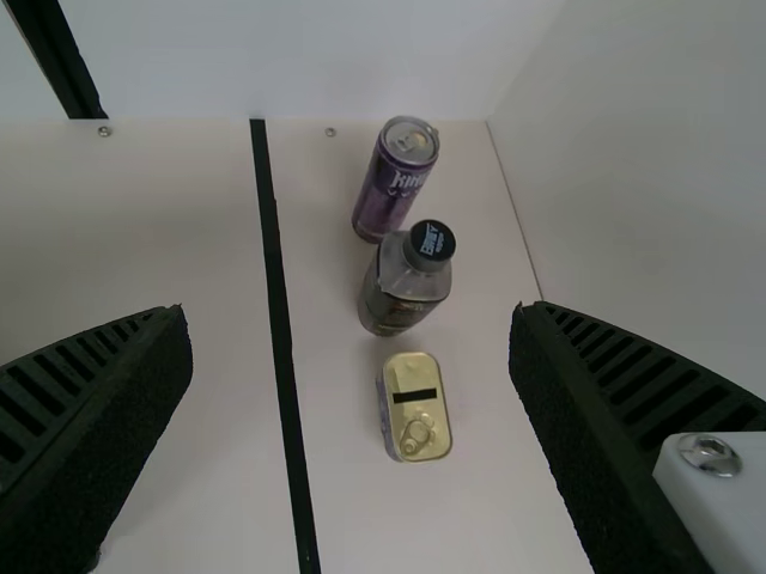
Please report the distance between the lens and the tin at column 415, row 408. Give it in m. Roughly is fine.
Somewhere near 0.44 metres.
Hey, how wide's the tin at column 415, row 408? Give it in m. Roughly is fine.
Probably around 0.06 metres.
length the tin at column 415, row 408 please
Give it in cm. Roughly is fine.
About 10 centimetres.
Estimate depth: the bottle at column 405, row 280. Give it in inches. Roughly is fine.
15 inches from the camera.
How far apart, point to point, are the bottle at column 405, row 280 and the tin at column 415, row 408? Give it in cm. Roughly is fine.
I get 13 centimetres.
